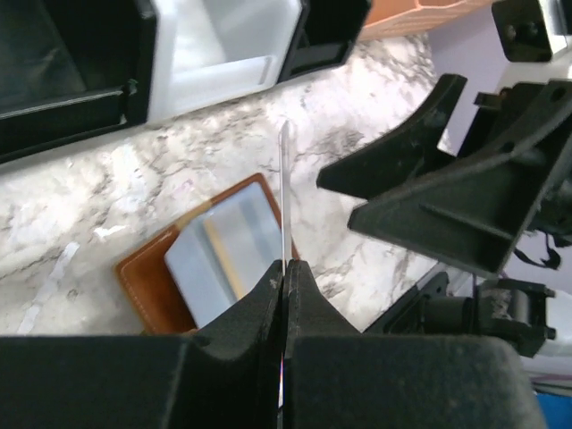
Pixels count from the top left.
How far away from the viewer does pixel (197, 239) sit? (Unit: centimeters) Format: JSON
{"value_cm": 26}
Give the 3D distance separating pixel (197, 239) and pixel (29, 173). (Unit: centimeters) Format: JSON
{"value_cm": 10}
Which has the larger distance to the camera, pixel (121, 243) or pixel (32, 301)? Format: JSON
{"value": "pixel (121, 243)"}
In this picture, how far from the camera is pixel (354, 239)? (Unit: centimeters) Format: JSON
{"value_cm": 42}
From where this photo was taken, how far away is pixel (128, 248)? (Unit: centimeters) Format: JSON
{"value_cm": 24}
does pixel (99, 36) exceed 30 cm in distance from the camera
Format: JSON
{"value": false}
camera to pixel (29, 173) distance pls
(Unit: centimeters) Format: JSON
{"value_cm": 21}
